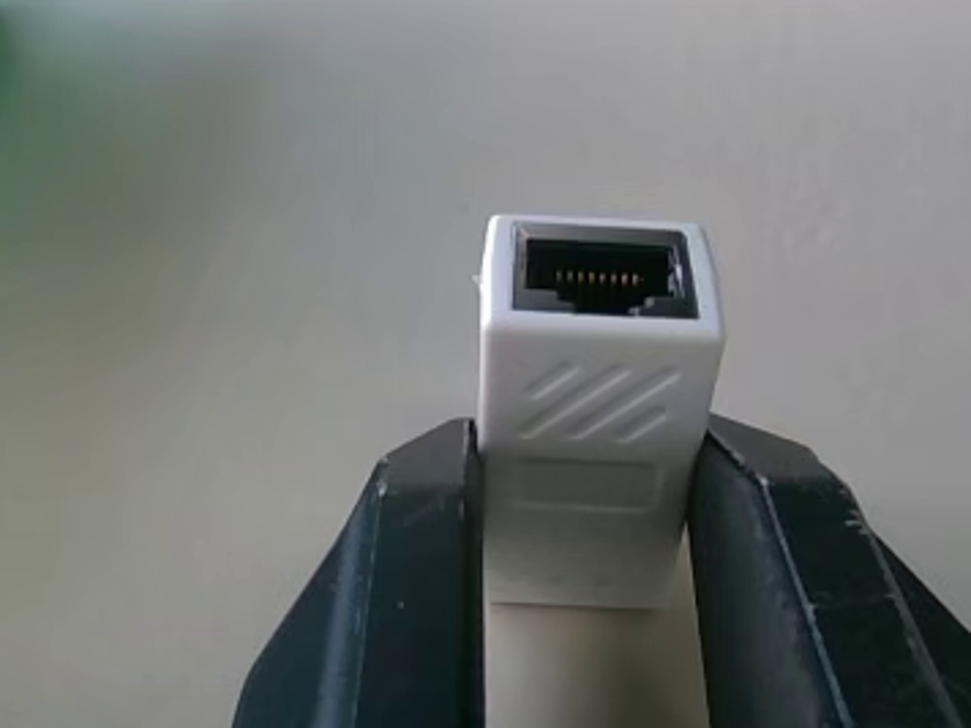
Input: How much length does the white coupler @ <590, 396> have? Answer in millimeters. Answer in JSON.
Output: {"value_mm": 37}
Input: In the real world, how wide is the white coupler @ <590, 396>? Answer in millimeters. Answer in JSON.
Output: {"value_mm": 19}
